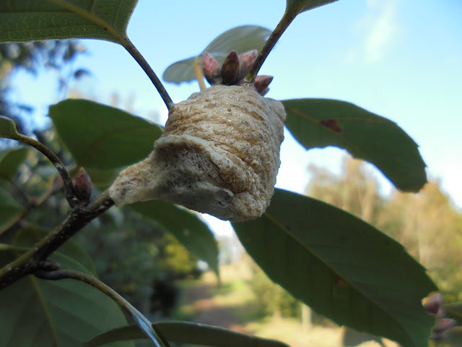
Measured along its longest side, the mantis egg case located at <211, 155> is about 0.04 m.
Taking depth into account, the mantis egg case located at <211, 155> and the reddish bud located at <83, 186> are 0.03 m apart.
